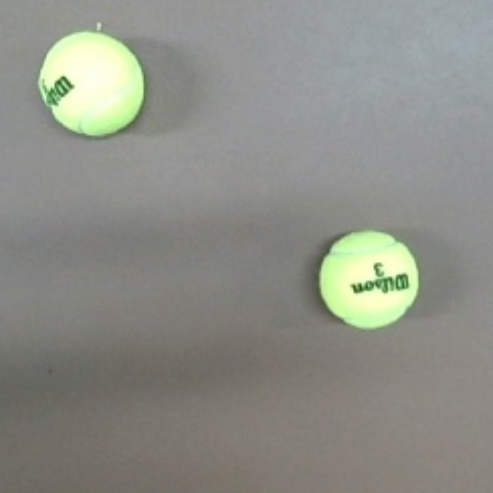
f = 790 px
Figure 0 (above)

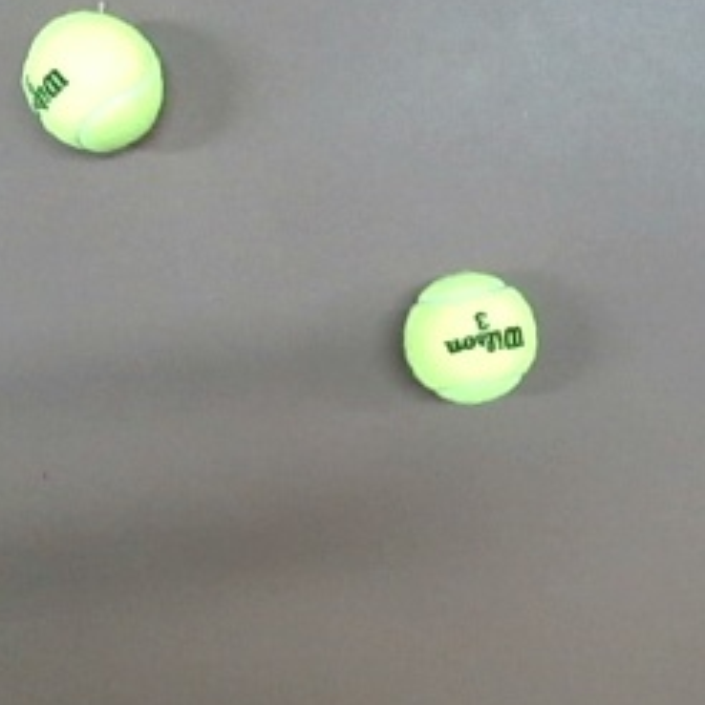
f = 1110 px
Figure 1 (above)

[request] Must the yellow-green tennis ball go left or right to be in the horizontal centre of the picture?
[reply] left
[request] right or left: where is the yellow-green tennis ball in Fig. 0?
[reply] left
